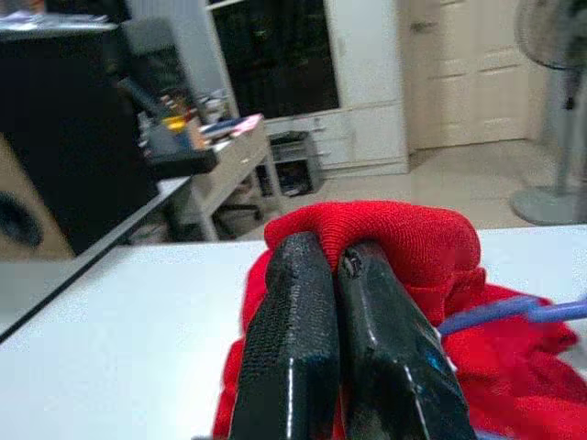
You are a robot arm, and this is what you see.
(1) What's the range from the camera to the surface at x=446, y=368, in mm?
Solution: Roughly 58 millimetres from the viewpoint.
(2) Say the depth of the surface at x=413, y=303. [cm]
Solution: Roughly 7 centimetres.
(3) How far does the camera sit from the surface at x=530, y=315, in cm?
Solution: The depth is 18 centimetres.
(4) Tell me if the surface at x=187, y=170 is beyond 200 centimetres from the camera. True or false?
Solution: False.
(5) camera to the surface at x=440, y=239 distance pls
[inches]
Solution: That's 4 inches.
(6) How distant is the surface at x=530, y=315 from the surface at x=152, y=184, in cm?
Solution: It's about 85 centimetres.
